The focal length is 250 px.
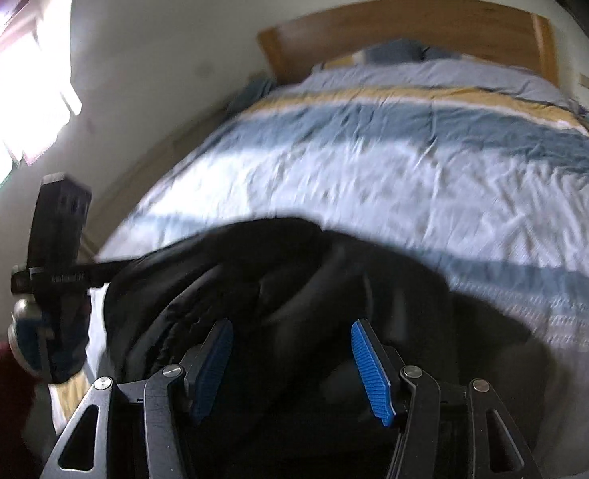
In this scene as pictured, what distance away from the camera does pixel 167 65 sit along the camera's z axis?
1.20m

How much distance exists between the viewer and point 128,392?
5.7 cm

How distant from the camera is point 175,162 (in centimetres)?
149.0

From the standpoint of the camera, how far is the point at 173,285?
174 millimetres

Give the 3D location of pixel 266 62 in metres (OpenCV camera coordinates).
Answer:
(-0.194, -1.299, 1.461)

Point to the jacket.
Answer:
(268, 275)

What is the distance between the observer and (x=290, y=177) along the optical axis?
0.55 meters

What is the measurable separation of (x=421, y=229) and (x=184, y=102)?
1741mm

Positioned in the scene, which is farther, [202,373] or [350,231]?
[350,231]

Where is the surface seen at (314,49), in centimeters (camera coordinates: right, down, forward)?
(13.0, -120.0, 121.5)

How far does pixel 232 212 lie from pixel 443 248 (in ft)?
1.37

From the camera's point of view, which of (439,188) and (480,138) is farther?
(480,138)

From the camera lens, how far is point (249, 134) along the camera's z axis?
93.2 centimetres

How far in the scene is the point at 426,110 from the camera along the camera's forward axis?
0.62m

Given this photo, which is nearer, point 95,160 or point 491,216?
point 491,216

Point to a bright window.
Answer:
(15,107)

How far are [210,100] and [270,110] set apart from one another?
0.85 m

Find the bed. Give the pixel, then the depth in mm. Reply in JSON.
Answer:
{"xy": [407, 168], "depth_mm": 433}

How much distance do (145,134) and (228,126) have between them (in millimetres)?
635

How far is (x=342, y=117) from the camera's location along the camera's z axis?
0.72 metres

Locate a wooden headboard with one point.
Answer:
[407,30]
